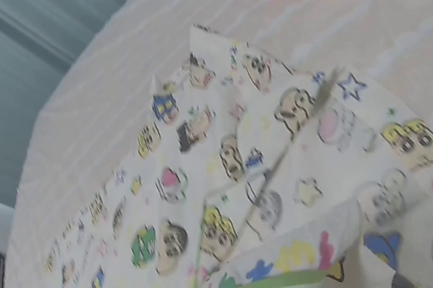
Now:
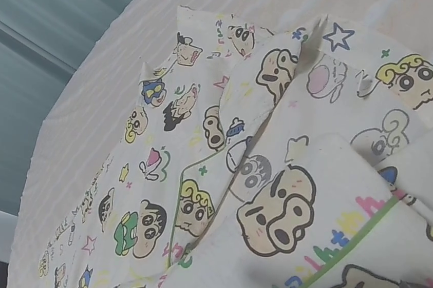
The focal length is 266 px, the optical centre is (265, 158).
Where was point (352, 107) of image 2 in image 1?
[358, 159]
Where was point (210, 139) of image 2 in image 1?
[227, 168]
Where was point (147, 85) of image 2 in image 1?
[157, 100]
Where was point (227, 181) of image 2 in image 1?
[247, 211]
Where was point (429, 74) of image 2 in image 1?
[427, 141]
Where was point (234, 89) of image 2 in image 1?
[253, 122]
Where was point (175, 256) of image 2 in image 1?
[201, 278]
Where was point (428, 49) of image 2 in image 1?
[429, 111]
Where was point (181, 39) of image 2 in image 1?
[193, 59]
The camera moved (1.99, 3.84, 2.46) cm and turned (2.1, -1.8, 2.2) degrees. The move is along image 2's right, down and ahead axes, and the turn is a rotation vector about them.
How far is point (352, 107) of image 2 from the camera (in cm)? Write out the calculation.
In image 1: (358, 159)
Lens distortion: small
Corrected for the turn = (358, 159) rotated by (-2.1, 1.8, -2.2) degrees = (368, 165)
Parallax in y = 165 - 107 = 58 px
Pixels from centre = 165 - 158 = 7 px
Depth = (focal length * move down - pixels from centre * move ahead) / parallax = (266 * 3.84 - 7 * 2.46) / 58 = (1021.44 - 17.22) / 58 = 1004.22 / 58 = 17.3 cm
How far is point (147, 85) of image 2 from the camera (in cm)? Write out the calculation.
In image 1: (157, 100)
Lens distortion: too large to triangulate
Estimated depth ~ 34.2 cm
